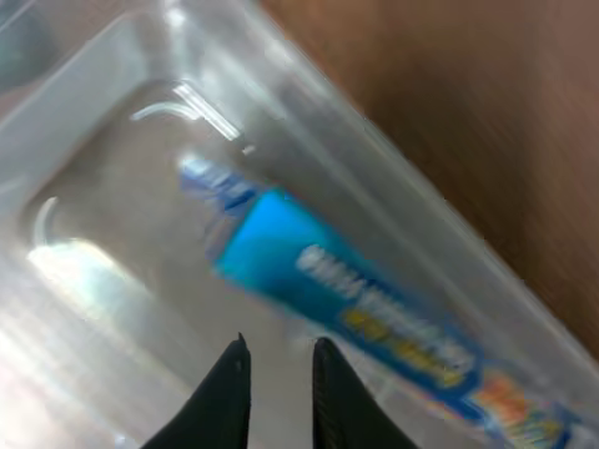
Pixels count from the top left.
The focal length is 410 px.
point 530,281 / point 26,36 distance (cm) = 30.5
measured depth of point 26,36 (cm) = 18.1
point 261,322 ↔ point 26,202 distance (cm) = 12.8
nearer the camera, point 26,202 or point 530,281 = point 26,202
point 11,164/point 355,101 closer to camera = point 11,164
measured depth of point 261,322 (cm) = 21.2
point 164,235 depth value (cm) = 19.9
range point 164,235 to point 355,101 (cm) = 12.4
